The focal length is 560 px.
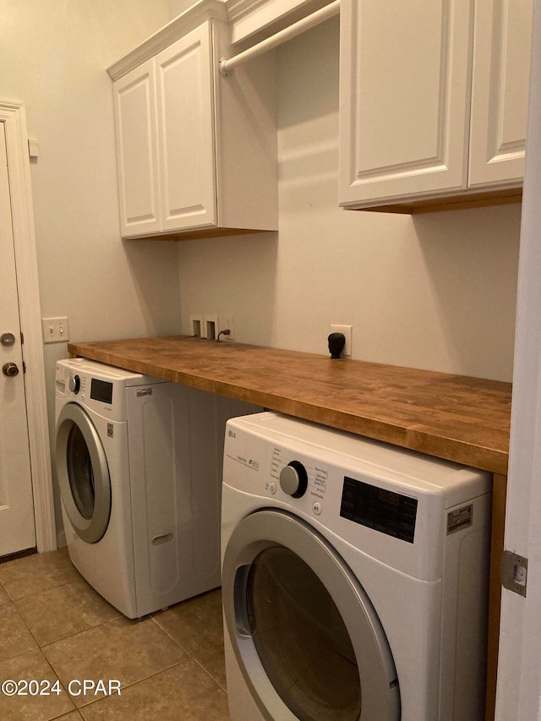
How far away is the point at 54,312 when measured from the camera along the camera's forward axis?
8.75 ft

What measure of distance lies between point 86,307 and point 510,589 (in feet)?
8.11

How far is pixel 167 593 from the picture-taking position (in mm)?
2199

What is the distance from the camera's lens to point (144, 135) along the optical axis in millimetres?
2566

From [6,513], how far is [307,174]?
2052 millimetres

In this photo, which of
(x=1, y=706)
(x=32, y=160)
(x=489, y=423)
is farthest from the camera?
(x=32, y=160)

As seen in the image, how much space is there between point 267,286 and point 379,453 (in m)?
1.46

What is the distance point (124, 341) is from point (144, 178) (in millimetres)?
798

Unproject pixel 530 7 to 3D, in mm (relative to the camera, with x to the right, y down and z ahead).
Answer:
(551, -749, 1180)

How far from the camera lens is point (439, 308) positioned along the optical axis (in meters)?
1.81

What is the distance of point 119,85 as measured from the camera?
2.68m

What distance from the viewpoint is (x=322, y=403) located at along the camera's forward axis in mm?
1343

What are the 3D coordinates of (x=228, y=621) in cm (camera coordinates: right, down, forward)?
(-11, 67, 142)

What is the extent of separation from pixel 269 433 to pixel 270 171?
56.3 inches

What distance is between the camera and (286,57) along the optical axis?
228cm

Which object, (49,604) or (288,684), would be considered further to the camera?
(49,604)

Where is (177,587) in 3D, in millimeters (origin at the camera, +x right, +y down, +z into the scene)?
(-371, 908, 2230)

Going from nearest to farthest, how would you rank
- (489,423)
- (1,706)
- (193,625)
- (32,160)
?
(489,423), (1,706), (193,625), (32,160)

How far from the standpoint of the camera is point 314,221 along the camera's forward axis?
222 centimetres

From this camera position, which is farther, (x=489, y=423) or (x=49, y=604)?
(x=49, y=604)

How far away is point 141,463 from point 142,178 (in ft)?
4.47

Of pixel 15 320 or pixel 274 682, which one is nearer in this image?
pixel 274 682

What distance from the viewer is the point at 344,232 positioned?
210 centimetres
